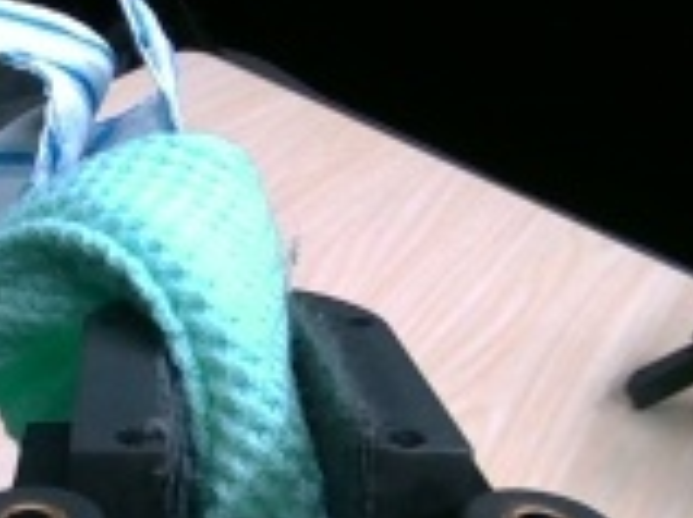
Depth-wise, pixel x=207, y=124 exceeds pixel x=608, y=376 by 12 cm.
Of the pair pixel x=494, y=289 and pixel x=481, y=507, the one farther out is pixel x=494, y=289.
The photo places pixel x=320, y=267 at a depth of 58 cm.
